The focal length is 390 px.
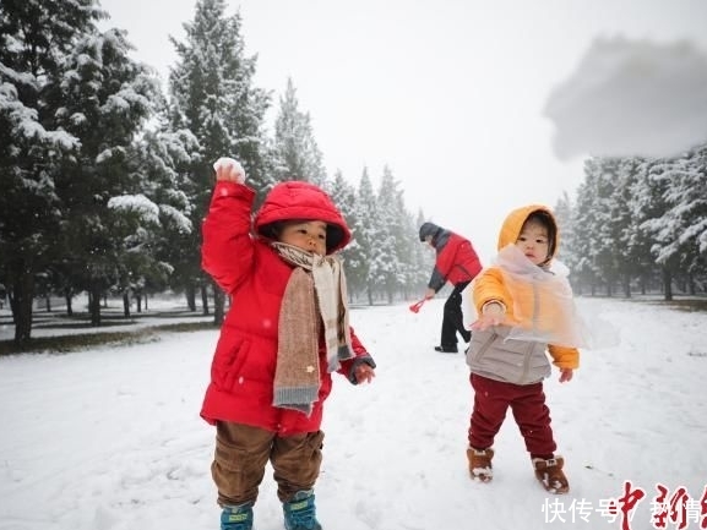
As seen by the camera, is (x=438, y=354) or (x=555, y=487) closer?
(x=555, y=487)

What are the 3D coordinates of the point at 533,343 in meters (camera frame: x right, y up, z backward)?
(1.34, -0.59, -2.97)

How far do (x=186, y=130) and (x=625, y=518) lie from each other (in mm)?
14504

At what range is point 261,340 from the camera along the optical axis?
7.24 ft

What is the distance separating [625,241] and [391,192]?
90.1ft

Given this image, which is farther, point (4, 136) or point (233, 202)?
point (4, 136)

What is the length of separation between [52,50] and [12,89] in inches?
122

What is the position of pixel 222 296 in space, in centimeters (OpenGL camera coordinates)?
(-544, -131, -1573)

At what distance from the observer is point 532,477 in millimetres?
3127

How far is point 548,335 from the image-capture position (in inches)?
113

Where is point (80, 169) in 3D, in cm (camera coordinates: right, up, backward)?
(-740, 258, -1009)

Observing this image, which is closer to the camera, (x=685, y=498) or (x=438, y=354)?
(x=685, y=498)

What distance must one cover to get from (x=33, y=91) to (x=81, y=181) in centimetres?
287

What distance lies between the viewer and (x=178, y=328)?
1566 centimetres

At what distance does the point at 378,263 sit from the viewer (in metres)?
43.8

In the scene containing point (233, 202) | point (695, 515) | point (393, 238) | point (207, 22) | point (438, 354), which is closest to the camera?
point (233, 202)

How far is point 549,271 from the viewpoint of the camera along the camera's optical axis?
320 cm

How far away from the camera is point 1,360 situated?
28.2 feet

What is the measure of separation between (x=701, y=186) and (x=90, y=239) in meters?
25.1

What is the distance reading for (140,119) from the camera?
10.6 metres

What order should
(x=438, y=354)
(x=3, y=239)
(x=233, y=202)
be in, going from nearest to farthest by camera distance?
1. (x=233, y=202)
2. (x=438, y=354)
3. (x=3, y=239)

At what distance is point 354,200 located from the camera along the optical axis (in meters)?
38.2

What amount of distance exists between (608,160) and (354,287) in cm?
2859
